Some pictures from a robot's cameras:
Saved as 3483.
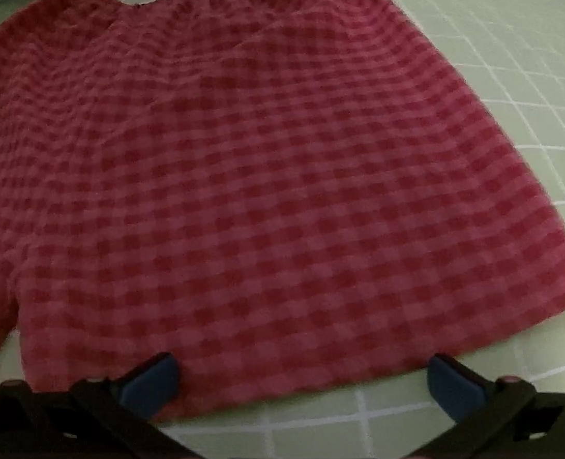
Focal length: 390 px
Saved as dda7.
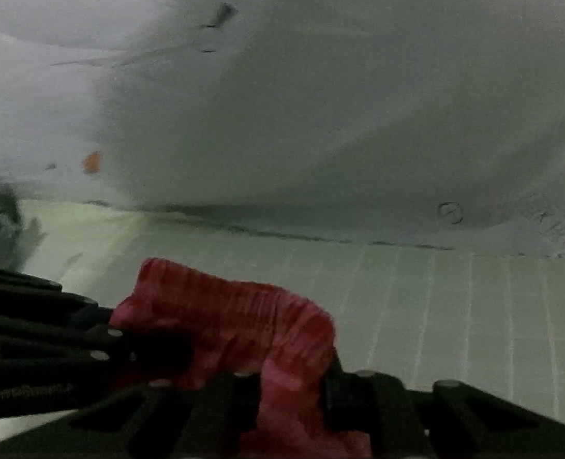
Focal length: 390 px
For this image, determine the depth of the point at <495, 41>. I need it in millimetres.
272 mm

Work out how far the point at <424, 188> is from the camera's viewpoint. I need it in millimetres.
394 mm

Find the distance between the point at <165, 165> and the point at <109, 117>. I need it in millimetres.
96 mm

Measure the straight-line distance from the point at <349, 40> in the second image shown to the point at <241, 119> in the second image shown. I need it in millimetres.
142 mm

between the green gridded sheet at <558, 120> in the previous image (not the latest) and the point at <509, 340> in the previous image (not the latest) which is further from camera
the green gridded sheet at <558, 120> in the previous image (not the latest)

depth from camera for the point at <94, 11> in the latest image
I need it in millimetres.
339 mm

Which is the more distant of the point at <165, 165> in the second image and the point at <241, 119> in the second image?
the point at <165, 165> in the second image

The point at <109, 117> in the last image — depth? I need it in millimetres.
435 mm

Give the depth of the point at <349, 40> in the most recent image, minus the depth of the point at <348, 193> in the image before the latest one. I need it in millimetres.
125 mm

